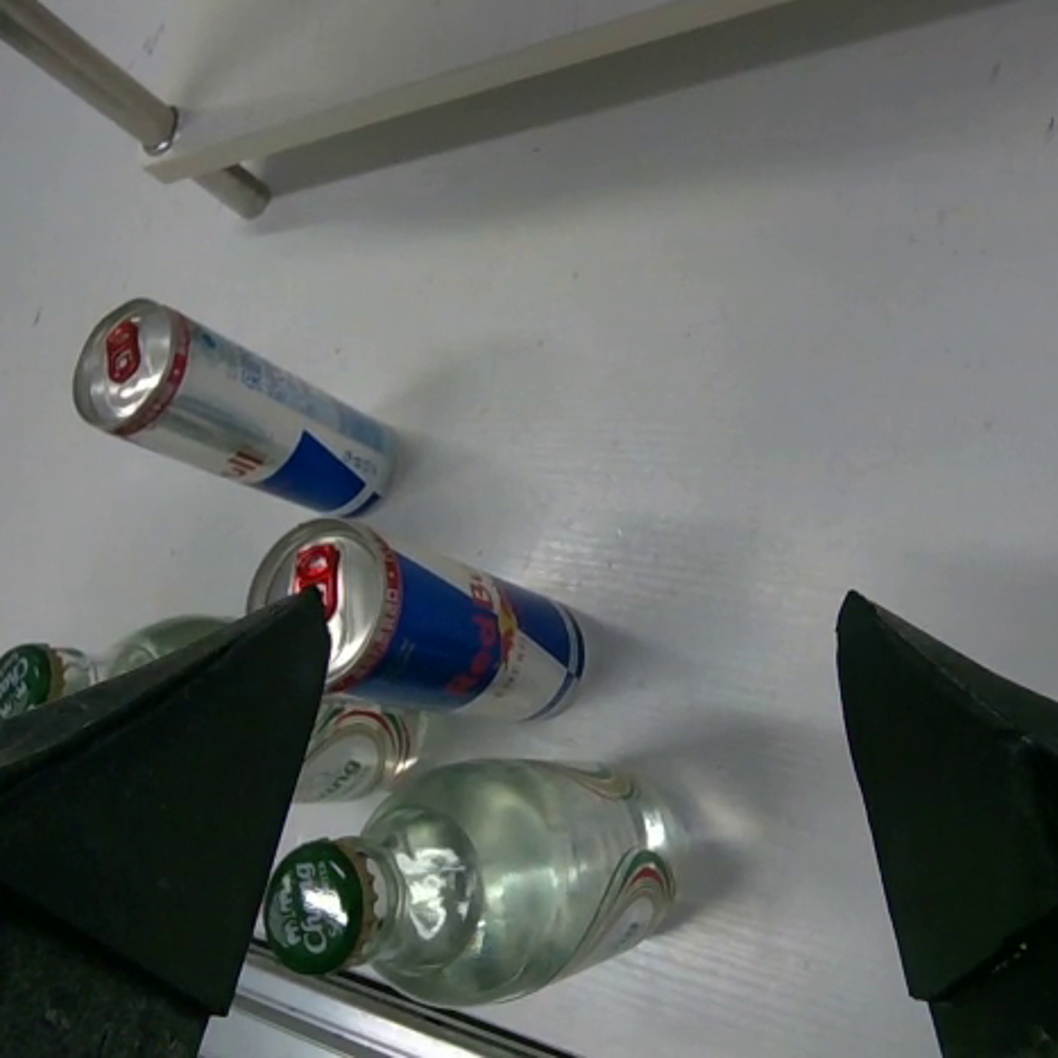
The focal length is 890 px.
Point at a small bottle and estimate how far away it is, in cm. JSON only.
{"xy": [497, 875], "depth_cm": 22.0}
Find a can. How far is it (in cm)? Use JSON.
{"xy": [161, 384], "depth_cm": 31.5}
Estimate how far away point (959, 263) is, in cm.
34.3
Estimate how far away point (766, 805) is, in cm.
31.9
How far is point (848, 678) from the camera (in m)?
0.142
